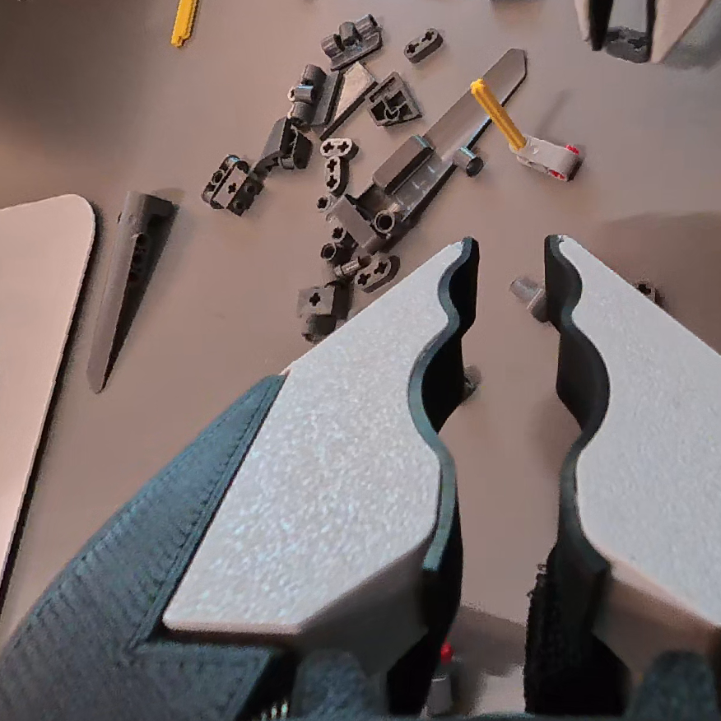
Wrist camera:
<question>I want the one farther from the camera, pixel (668,262) or pixel (615,434).</question>
<answer>Pixel (668,262).</answer>
<question>I want the one farther from the camera, pixel (498,564) or pixel (230,231).</question>
<answer>Pixel (230,231).</answer>
<question>I want the one farther from the camera, pixel (684,382) or pixel (105,317).</question>
<answer>Pixel (105,317).</answer>
<question>How far into the scene is pixel (106,467), counting from the camera?</question>
<answer>0.294 meters.</answer>
<question>Please estimate how far pixel (106,467) lies from pixel (498,564).</question>
<answer>0.174 meters.</answer>
<question>Pixel (668,262) is how far from pixel (230,231)?</question>
<answer>0.181 meters.</answer>
